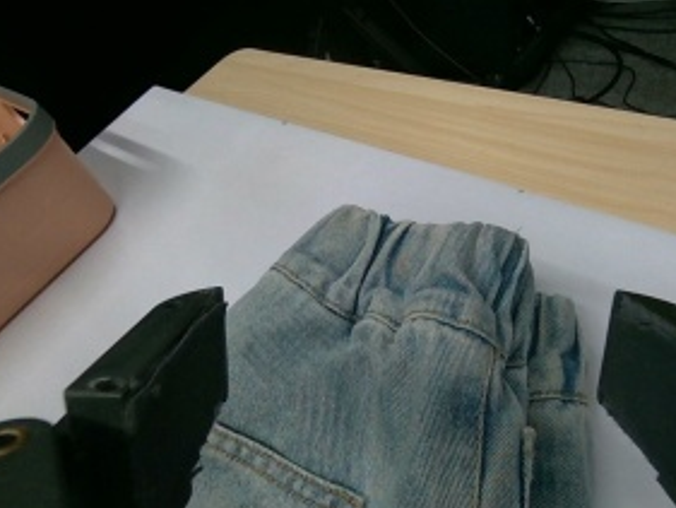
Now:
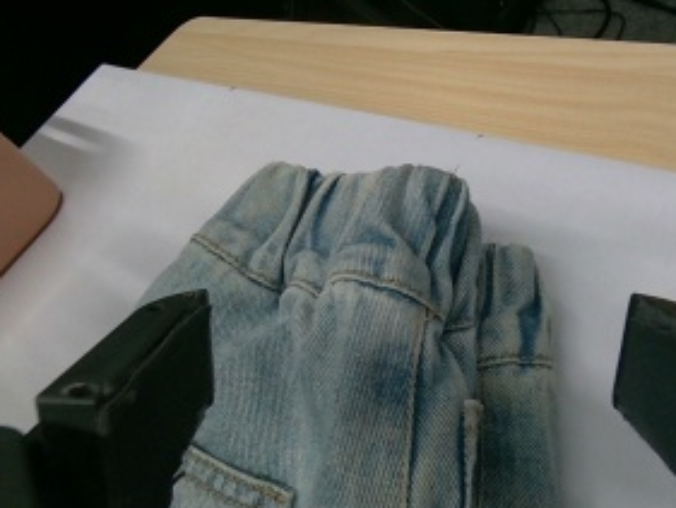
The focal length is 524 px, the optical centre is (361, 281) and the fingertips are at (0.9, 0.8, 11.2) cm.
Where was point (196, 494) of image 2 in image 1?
[276, 494]
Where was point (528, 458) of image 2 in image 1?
[568, 482]
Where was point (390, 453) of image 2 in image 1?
[464, 468]
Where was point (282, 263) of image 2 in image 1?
[357, 296]
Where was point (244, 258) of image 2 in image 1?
[321, 289]
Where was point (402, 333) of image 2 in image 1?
[475, 367]
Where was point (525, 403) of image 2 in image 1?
[567, 434]
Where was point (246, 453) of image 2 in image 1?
[322, 461]
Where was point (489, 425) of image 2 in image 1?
[534, 451]
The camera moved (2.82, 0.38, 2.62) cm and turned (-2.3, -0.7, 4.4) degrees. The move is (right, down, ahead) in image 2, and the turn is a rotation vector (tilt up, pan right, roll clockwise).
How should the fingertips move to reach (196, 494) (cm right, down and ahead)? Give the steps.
Same point in image 1: (276, 494)
Lens distortion: small
Without the rotation = (276, 494) rotated by (2.3, 0.7, -4.4) degrees = (299, 475)
Shift in x = 299 - 196 = 103 px
Pixels from centre = 299 - 361 = -62 px
Depth = (focal length * move right - pixels from centre * move ahead) / shift = (524 * 2.82 - (-62) * 2.62) / 103 = (1477.68 - (-162.44)) / 103 = 1640.12 / 103 = 15.9 cm
Right of the camera = (x - centre x) * depth / focal length = (196 - 361) * 15.9 / 524 = -5.0 cm
Down from the camera = (y - centre y) * depth / focal length = (494 - 281) * 15.9 / 524 = 6.5 cm
From the fingertips = (right, down, depth) - fingertips = (-5.0, 6.5, 15.9) - (0.9, 0.8, 11.2) = (-5.9, 5.7, 4.7) cm
Between the fingers? no
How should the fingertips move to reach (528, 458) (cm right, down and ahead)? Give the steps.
Same point in image 1: (568, 482)
Lens distortion: small
Without the rotation = (568, 482) rotated by (2.3, 0.7, -4.4) degrees = (586, 443)
Shift in x = 586 - 528 = 58 px
Pixels from centre = 586 - 361 = 225 px
Depth = (focal length * move right - pixels from centre * move ahead) / shift = (524 * 2.82 - 225 * 2.62) / 58 = (1477.68 - 589.5) / 58 = 888.18 / 58 = 15.3 cm
Right of the camera = (x - centre x) * depth / focal length = (528 - 361) * 15.3 / 524 = 4.9 cm
Down from the camera = (y - centre y) * depth / focal length = (458 - 281) * 15.3 / 524 = 5.2 cm
From the fingertips = (right, down, depth) - fingertips = (4.9, 5.2, 15.3) - (0.9, 0.8, 11.2) = (4.0, 4.4, 4.1) cm
Between the fingers? no
